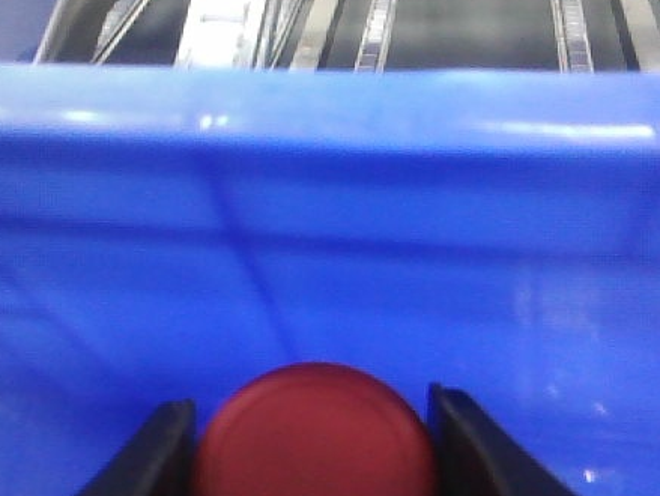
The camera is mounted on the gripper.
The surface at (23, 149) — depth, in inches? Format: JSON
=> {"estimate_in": 4.7}
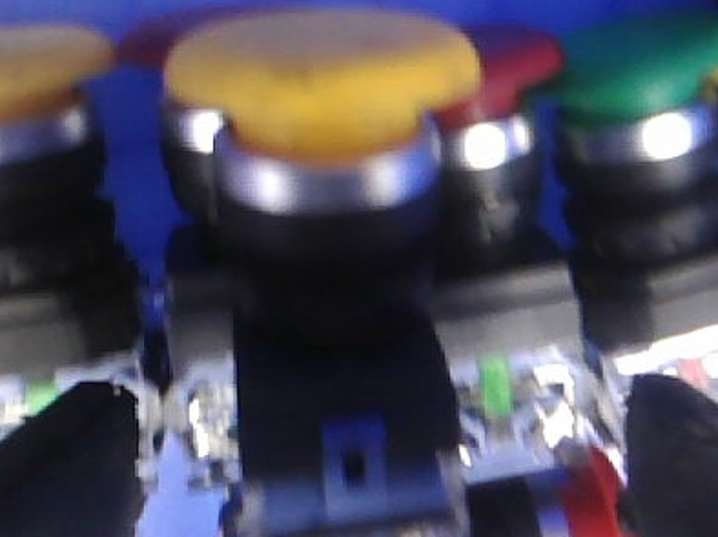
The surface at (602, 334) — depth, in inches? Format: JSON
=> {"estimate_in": 5.8}
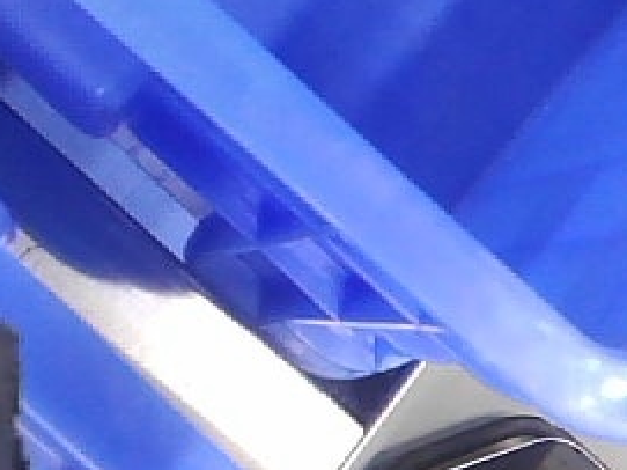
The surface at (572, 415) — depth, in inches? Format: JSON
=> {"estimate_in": 8.0}
